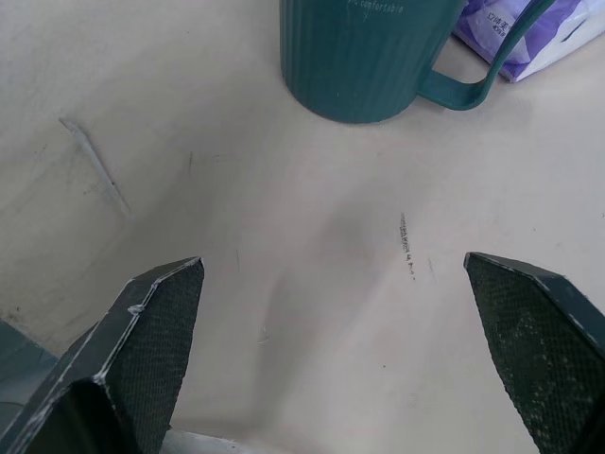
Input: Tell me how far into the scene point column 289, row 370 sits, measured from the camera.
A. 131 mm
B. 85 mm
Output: A
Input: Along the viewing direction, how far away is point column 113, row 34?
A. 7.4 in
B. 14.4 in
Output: A
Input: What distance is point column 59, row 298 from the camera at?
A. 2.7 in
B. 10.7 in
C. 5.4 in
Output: C
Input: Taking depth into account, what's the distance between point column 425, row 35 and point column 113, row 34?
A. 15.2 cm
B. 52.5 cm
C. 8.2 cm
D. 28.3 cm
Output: A
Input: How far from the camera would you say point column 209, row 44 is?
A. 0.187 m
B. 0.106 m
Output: A
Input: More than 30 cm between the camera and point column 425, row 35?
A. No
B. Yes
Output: A
